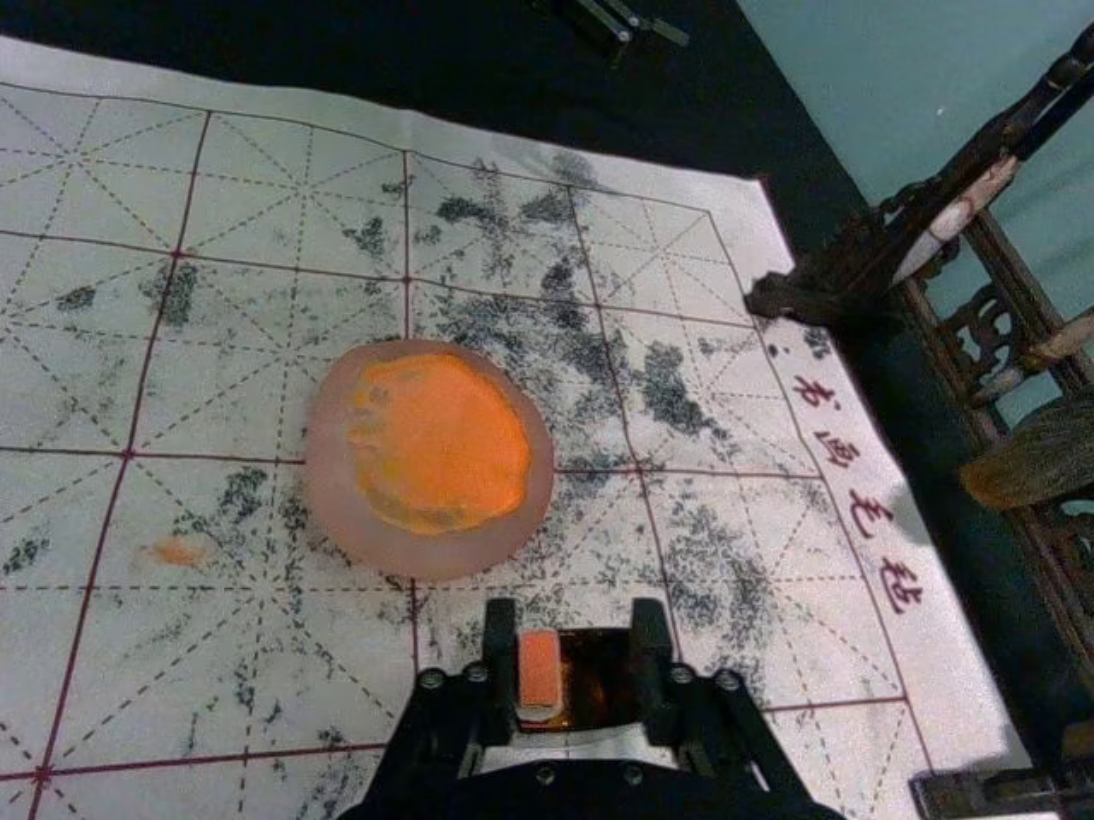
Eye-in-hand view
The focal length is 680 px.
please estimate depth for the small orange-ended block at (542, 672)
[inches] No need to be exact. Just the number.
6
